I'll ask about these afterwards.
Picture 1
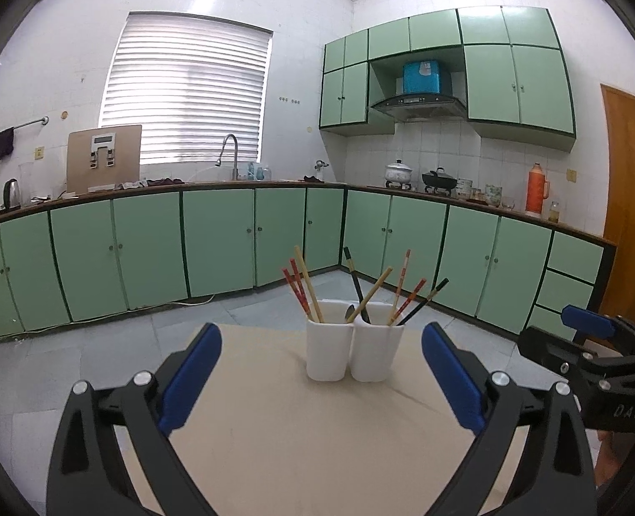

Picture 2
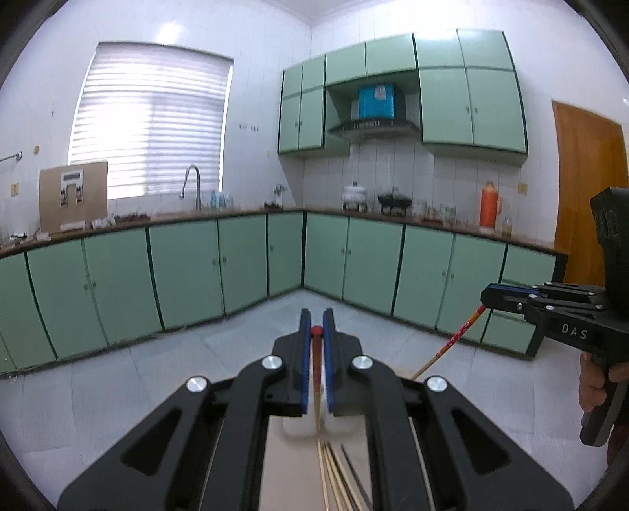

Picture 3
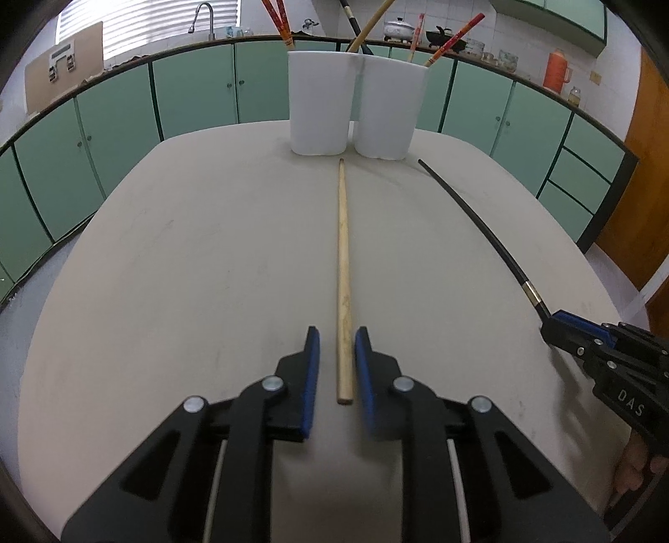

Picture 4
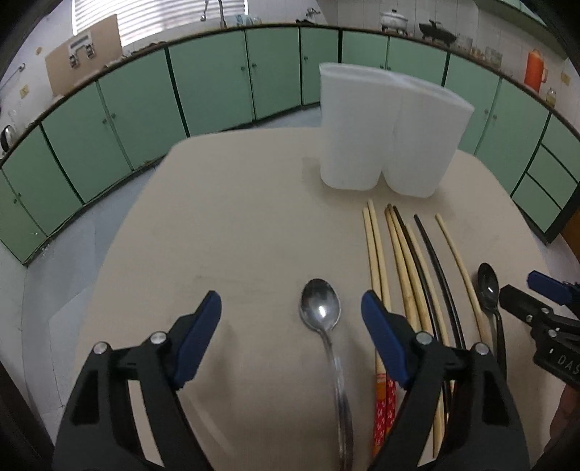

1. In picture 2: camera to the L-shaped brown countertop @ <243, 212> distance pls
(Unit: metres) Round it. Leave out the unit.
1.7
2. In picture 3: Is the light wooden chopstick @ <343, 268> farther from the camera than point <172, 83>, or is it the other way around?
point <172, 83>
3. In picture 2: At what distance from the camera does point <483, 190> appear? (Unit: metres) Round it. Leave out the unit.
1.3
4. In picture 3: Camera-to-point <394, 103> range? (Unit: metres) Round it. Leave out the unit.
0.2
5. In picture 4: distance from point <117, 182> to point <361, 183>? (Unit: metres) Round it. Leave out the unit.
1.5
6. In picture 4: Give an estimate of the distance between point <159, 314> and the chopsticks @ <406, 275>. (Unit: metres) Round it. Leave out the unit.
0.2
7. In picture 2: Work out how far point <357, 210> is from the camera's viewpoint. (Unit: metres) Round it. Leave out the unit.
2.1
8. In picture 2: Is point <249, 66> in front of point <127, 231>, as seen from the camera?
no
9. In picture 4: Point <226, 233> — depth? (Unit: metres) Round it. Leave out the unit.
0.2
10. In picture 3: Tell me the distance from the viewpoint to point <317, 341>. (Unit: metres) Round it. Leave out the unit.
0.1
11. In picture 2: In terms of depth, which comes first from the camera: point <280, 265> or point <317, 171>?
point <280, 265>
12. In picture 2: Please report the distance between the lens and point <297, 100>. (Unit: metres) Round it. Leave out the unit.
2.2
